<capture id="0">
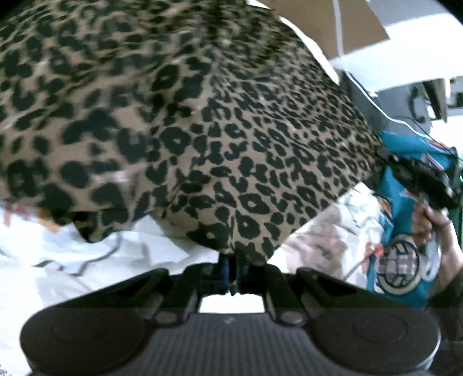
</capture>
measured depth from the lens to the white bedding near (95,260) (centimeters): 14.2
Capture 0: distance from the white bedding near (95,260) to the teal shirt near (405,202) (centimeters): 76.3
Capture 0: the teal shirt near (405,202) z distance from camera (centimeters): 50.5
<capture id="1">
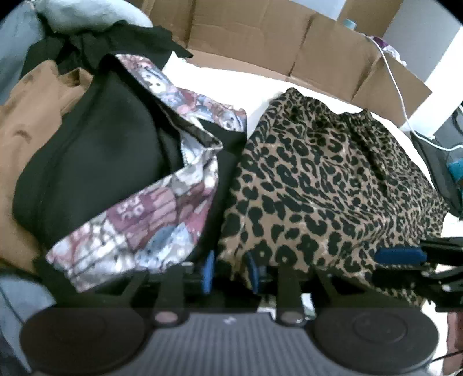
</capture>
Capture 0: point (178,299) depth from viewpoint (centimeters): 6.8
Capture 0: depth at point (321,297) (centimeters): 6.8
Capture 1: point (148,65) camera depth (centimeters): 18.3
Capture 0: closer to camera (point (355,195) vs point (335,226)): point (335,226)
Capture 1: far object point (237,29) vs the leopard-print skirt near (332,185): point (237,29)
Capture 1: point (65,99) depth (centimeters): 16.3
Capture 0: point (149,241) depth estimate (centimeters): 17.1
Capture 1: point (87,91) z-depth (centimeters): 16.4
